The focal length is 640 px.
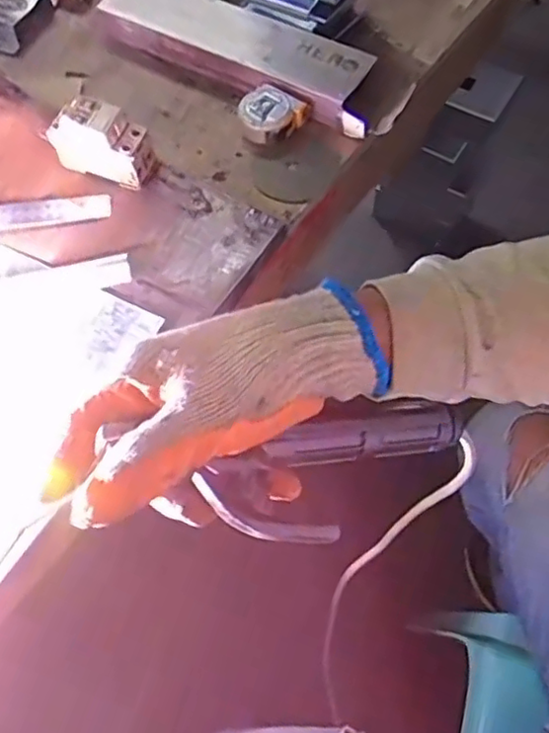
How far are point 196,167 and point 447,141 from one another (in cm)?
69.5

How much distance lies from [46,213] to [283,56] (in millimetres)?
291

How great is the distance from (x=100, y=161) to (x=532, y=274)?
1.266ft

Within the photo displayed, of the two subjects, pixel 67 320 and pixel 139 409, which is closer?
pixel 139 409

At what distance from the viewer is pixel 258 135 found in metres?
0.606

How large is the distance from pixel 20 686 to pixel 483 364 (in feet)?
1.924

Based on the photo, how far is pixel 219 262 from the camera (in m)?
0.540

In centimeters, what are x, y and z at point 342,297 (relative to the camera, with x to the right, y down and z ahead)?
(3.3, -3.4, 30.6)

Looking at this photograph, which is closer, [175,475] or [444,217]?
[175,475]

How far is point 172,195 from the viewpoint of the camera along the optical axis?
570mm

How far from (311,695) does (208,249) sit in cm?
50.6

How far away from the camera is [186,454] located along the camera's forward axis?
283mm

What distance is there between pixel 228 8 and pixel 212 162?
0.653 ft

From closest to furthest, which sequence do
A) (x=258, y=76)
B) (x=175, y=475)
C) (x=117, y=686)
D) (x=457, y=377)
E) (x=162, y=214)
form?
(x=175, y=475) → (x=457, y=377) → (x=162, y=214) → (x=258, y=76) → (x=117, y=686)

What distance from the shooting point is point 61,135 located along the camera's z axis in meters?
0.540

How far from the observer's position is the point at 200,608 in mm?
744

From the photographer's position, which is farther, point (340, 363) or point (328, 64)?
point (328, 64)

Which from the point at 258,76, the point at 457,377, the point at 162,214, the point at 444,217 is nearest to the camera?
the point at 457,377

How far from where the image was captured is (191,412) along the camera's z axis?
28.1cm

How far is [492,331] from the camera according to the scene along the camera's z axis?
0.323m

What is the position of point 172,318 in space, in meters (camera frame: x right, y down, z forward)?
(-0.083, -0.039, 0.512)

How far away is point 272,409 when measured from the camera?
295 millimetres

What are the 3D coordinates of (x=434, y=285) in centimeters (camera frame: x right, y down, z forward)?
(8.3, -4.2, 32.9)
